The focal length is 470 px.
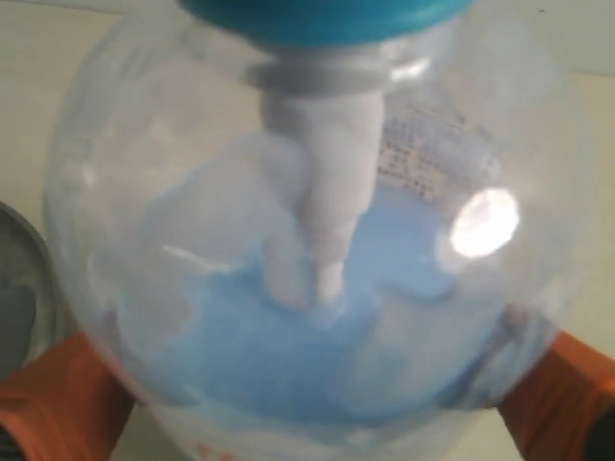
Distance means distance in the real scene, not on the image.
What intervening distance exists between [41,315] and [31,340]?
0.012 metres

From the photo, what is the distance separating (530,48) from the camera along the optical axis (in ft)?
1.190

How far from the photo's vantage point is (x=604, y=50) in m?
0.342

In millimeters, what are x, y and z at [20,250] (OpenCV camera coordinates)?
(-152, 21, 256)

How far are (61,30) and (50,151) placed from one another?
0.497 feet

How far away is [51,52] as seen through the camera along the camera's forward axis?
0.385 m

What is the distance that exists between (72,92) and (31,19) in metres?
0.122

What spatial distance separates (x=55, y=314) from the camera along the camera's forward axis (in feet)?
0.765

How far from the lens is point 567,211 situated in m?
0.285

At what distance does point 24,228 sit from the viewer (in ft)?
0.855

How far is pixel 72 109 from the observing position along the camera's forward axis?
33.9cm

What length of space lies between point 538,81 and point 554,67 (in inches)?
0.88

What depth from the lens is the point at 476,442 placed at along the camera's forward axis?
0.201 meters

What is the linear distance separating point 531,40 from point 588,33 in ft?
0.123

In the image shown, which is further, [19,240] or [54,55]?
[54,55]

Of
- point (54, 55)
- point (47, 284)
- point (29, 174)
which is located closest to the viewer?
point (47, 284)

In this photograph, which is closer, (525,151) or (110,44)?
(525,151)

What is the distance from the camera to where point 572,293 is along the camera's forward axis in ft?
0.818

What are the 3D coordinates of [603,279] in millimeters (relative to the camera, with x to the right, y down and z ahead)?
(155, 35, 249)

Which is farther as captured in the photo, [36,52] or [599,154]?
[36,52]

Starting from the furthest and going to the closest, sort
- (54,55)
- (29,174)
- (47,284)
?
(54,55), (29,174), (47,284)

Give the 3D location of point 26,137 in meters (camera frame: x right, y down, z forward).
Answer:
(-0.189, -0.050, 0.323)
